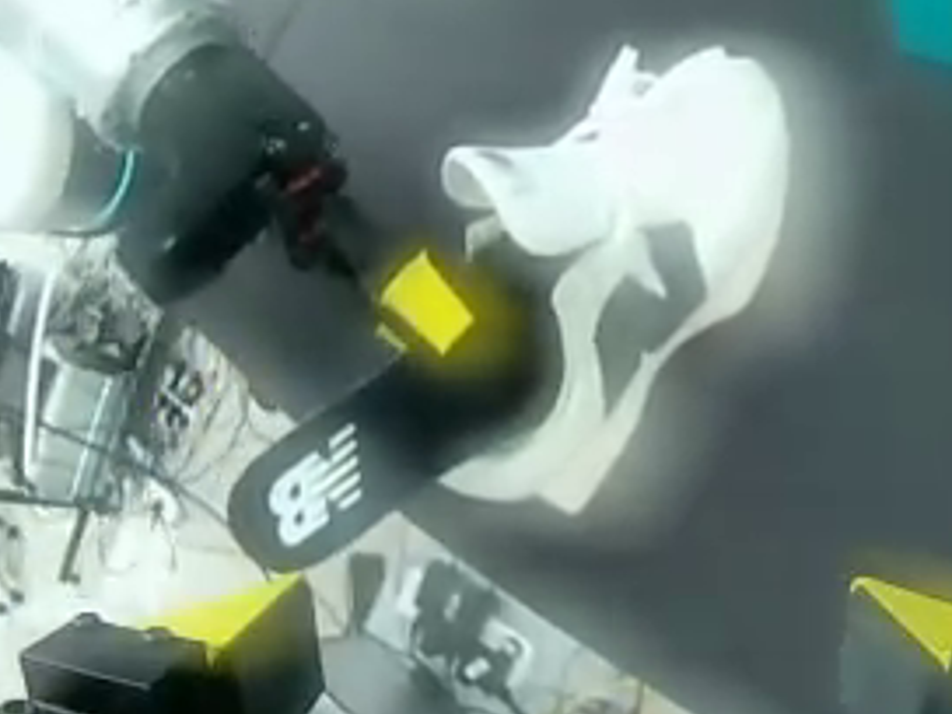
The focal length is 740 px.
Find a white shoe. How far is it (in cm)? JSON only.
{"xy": [656, 194], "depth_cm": 36.8}
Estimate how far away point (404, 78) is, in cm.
58.0
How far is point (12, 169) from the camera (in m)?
0.302
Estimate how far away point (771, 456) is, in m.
0.389
